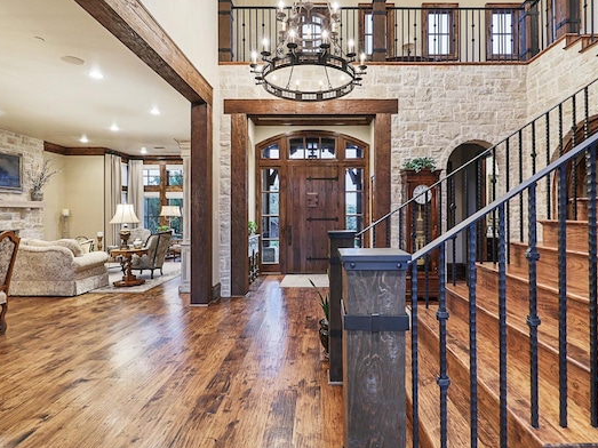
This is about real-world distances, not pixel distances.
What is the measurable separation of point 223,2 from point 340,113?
7.34 feet

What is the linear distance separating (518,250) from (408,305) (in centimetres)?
133

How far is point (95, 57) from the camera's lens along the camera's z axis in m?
4.21

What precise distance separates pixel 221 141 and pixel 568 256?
14.5 ft

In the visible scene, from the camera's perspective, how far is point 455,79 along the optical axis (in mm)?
5307

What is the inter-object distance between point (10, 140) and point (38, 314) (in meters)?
5.20

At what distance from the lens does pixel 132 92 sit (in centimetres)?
541

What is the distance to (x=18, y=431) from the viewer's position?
7.13 ft

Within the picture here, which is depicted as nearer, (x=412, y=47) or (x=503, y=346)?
(x=503, y=346)

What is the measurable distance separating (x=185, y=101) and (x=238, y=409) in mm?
4784

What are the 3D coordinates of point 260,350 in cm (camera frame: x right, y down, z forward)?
(-32, 107, 330)

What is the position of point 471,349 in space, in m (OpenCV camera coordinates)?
(0.60, 0.43, 1.31)

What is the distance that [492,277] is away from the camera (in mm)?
2885

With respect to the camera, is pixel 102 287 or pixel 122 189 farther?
pixel 122 189

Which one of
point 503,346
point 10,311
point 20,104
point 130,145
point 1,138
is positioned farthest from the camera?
point 130,145

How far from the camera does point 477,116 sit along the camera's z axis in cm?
530

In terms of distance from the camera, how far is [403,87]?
212 inches

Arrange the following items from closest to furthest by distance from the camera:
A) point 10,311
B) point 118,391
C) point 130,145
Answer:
1. point 118,391
2. point 10,311
3. point 130,145

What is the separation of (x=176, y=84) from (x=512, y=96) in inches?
177

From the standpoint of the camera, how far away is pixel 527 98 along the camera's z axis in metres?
5.21

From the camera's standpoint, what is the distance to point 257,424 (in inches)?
84.8

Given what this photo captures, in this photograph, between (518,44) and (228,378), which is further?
(518,44)

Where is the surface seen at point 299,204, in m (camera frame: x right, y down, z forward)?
(0.01, -0.38, 7.13)
